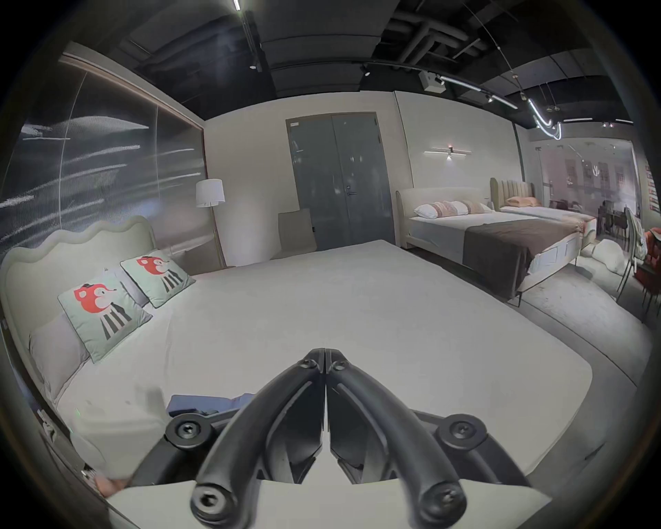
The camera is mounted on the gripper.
Q: Compare the depth of the surface at column 184, row 267 and the surface at column 166, row 299. Which is farther?
A: surface at column 184, row 267
Q: Range to the surface at column 243, row 190? Give it in meters. Round it.
A: 2.7
Q: 1 meter — is the surface at column 349, row 99 closer than that to the camera?
A: no
Q: Pick the nearer of the surface at column 255, row 116 and the surface at column 369, row 402.
A: surface at column 369, row 402
